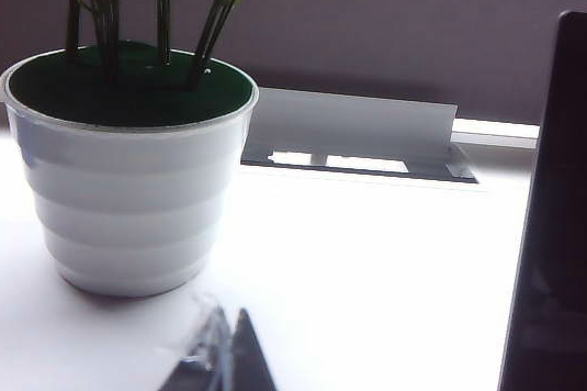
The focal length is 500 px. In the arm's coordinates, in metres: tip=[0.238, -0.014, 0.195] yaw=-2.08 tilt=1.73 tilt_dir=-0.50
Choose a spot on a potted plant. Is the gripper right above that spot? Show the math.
Potted plant: at (131, 182)
Spot straight below the gripper: below the picture
Error right in the picture ≈ -0.069 m
Error up in the picture ≈ 0.177 m
Picture right, in the arm's axes = (cos(yaw), sin(yaw)) = (cos(-2.08), sin(-2.08)) = (-0.487, -0.873)
Picture up, in the arm's axes = (-sin(yaw), cos(yaw)) = (0.873, -0.487)
Move = error right · picture right + error up · picture up = -0.069 · (-0.487, -0.873) + 0.177 · (0.873, -0.487) = (0.188, -0.026) m
Goal = tip + move = (0.238, -0.014) + (0.188, -0.026) = (0.426, -0.040) m
Length of the move = √(0.188² + (-0.026)²) = 0.190 m
Lined up (within 0.02 m)? 0.190 ≥ 0.02, so no
